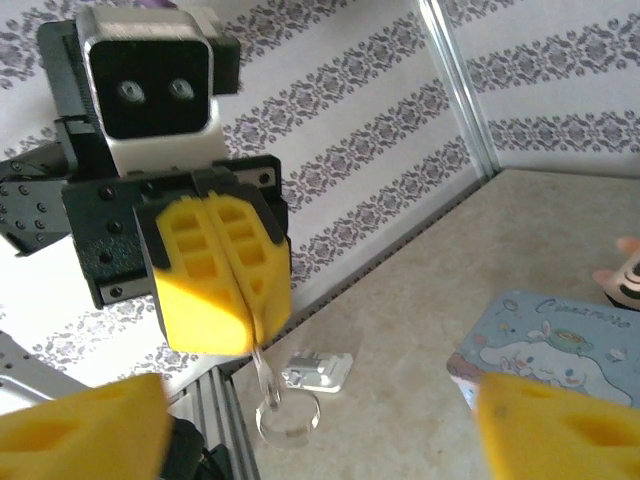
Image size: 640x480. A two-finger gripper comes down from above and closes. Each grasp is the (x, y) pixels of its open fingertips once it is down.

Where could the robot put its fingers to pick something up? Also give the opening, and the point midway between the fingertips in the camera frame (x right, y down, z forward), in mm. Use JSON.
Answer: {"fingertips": [[253, 394], [273, 361]], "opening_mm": 60, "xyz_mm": [-86, 203, 576]}

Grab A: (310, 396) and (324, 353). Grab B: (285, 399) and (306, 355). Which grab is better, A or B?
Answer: A

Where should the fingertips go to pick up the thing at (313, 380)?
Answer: [[309, 397], [329, 352]]

